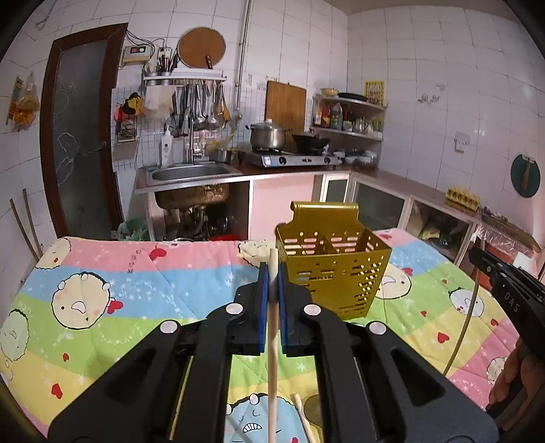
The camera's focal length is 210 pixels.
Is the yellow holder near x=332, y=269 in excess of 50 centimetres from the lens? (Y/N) N.
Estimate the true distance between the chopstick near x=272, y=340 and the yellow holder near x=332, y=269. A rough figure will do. 16 centimetres.
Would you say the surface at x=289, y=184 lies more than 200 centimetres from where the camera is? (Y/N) N.
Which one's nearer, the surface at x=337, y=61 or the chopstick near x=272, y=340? The chopstick near x=272, y=340.
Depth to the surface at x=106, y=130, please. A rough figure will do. 100 centimetres.
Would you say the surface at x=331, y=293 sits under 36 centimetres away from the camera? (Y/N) Y.
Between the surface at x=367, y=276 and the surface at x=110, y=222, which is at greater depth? The surface at x=110, y=222.
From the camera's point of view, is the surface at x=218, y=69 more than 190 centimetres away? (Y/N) N.
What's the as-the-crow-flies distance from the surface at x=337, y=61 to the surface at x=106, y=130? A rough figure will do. 233 centimetres.
